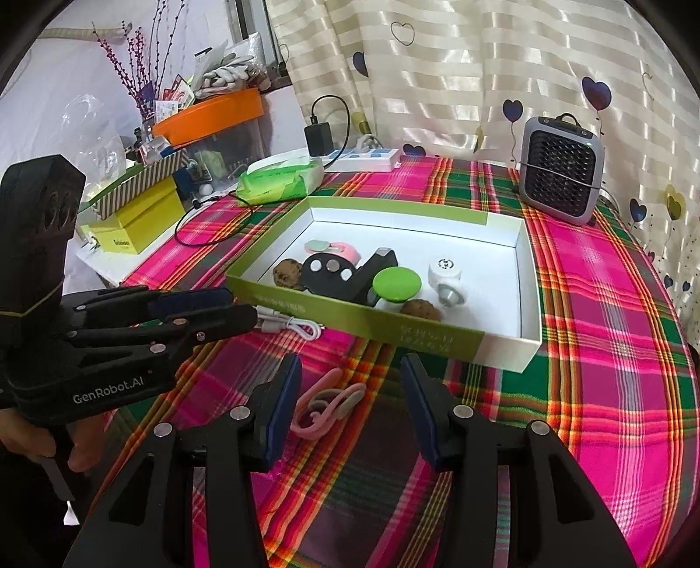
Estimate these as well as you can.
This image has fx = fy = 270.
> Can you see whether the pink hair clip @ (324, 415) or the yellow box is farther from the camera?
The yellow box
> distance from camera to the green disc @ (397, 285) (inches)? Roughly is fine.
7 inches
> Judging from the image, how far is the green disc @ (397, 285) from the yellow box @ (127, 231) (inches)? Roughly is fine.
19 inches
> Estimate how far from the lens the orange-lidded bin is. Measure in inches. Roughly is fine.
16 inches
